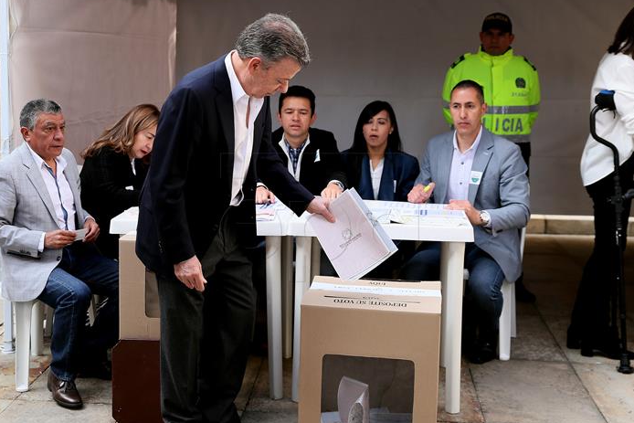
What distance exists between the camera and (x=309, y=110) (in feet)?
14.1

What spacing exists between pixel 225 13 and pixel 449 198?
2.49 metres

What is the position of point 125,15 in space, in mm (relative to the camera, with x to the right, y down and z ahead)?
(-1103, -1132, 5045)

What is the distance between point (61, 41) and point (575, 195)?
11.6ft

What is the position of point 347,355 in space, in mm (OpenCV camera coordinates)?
(109, 512, 3092)

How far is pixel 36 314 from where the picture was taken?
399cm

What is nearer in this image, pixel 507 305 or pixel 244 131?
pixel 244 131

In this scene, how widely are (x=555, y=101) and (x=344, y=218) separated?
3.29 m

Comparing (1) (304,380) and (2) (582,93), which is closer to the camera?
(1) (304,380)

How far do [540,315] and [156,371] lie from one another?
8.01 feet

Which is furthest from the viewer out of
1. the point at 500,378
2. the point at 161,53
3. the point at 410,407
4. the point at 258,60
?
the point at 161,53

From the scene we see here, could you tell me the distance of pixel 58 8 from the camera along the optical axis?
4259mm

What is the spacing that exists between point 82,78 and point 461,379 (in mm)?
2438

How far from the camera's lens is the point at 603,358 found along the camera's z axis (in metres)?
4.22

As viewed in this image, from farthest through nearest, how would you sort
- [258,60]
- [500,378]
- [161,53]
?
1. [161,53]
2. [500,378]
3. [258,60]

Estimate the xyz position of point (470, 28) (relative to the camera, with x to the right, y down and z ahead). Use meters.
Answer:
(1.02, -1.21, 5.80)

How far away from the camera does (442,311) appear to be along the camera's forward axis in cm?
372

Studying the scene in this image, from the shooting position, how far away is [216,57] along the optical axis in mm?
5950

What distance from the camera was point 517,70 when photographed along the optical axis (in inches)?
197

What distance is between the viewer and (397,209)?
12.5 feet

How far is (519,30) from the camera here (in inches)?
228

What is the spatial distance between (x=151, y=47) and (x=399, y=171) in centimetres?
201

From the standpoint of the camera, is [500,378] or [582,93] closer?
[500,378]
